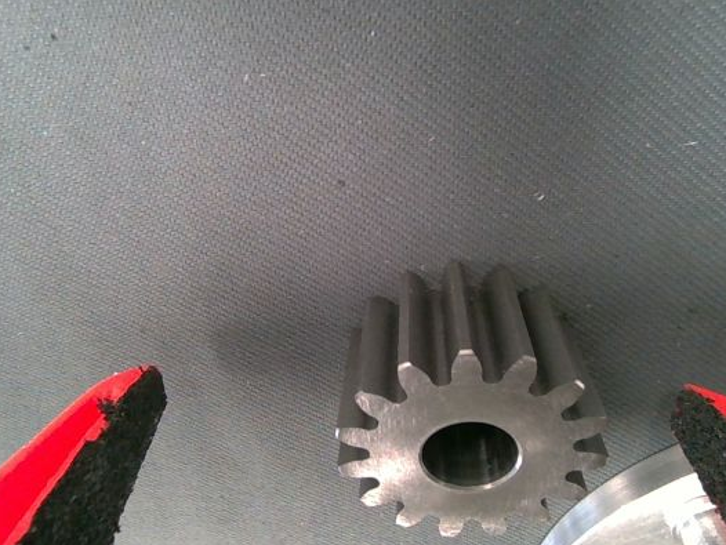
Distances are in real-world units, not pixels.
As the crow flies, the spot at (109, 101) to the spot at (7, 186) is 0.026 m.
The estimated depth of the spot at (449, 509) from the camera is 0.088 m.
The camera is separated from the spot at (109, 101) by 0.083 m.
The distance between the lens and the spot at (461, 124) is 0.080 m.
